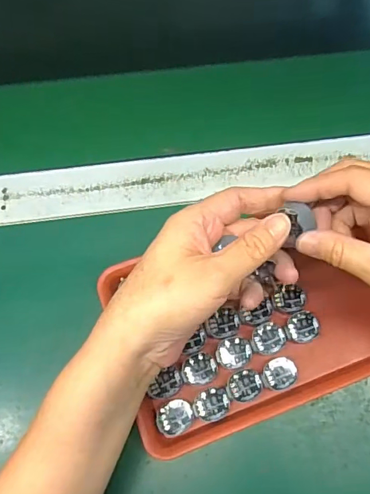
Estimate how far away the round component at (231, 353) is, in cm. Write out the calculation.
Endpoints: (215, 353), (252, 353)
Real span ≈ 3.0 cm
Span in the image = 252 - 215 = 37 px
Focal length ≈ 450 px
Depth = focal length * real span / span in the image = 450 * 3.0 / 37 = 36.5 cm
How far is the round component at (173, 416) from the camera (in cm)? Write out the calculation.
Endpoints: (155, 418), (194, 418)
Real span ≈ 3.0 cm
Span in the image = 194 - 155 = 39 px
Depth = focal length * real span / span in the image = 450 * 3.0 / 39 = 34.6 cm
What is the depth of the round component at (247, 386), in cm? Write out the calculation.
Endpoints: (226, 386), (262, 386)
Real span ≈ 2.9 cm
Span in the image = 262 - 226 = 36 px
Depth = focal length * real span / span in the image = 450 * 2.9 / 36 = 36.2 cm
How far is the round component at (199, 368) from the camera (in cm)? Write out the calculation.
Endpoints: (181, 368), (218, 368)
Real span ≈ 2.9 cm
Span in the image = 218 - 181 = 37 px
Depth = focal length * real span / span in the image = 450 * 2.9 / 37 = 35.3 cm
